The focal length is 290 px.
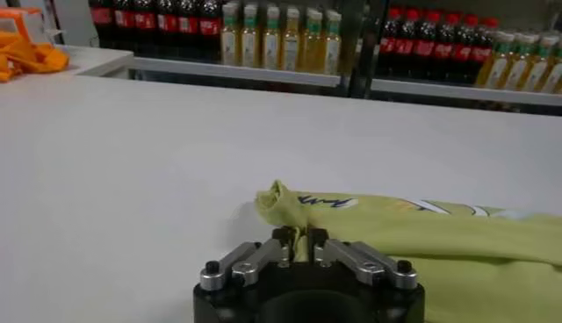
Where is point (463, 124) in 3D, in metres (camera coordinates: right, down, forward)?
(0.328, -0.076, 0.517)

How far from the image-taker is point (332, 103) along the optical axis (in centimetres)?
54.5

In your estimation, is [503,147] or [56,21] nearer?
[503,147]

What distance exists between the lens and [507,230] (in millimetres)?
247

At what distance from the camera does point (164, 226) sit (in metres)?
0.236

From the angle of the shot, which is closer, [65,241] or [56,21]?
[65,241]

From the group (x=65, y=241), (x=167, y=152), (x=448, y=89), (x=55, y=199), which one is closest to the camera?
(x=65, y=241)

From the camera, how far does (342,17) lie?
1.047 meters

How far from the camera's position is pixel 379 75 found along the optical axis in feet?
3.472

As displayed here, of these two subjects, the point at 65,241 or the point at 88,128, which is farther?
the point at 88,128

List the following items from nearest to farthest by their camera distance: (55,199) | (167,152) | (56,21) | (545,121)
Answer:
1. (55,199)
2. (167,152)
3. (545,121)
4. (56,21)

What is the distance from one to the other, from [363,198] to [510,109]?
1467 millimetres

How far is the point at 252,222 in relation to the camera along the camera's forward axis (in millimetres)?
249

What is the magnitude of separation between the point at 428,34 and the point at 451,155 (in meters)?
0.804

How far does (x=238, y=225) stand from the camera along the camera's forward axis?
24.5 centimetres

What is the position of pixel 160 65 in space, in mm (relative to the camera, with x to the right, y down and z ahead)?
(-423, -352, 1007)

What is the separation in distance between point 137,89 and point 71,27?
778 mm

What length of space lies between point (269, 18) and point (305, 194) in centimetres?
88.3

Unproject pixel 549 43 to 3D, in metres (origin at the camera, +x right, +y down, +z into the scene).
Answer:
(0.957, -0.438, 1.029)

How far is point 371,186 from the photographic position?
1.037 feet

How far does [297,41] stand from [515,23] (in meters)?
1.067

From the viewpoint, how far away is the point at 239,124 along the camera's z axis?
42.3 cm

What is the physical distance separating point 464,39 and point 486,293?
110.5cm
